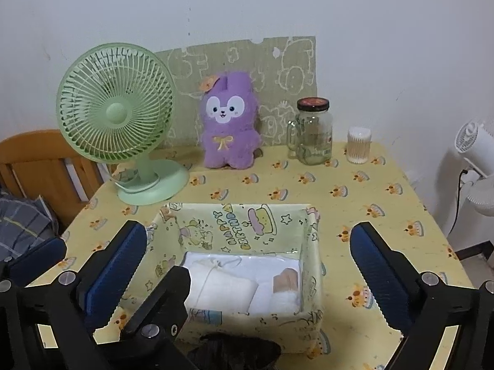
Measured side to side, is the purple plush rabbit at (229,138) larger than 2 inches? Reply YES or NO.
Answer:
YES.
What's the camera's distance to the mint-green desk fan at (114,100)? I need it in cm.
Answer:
36 centimetres from the camera.
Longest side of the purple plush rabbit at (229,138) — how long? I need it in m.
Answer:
That's around 0.22 metres.
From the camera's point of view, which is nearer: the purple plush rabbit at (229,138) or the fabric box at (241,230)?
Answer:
The closer one is the fabric box.
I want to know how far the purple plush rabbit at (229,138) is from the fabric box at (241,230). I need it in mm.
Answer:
Approximately 275 millimetres.
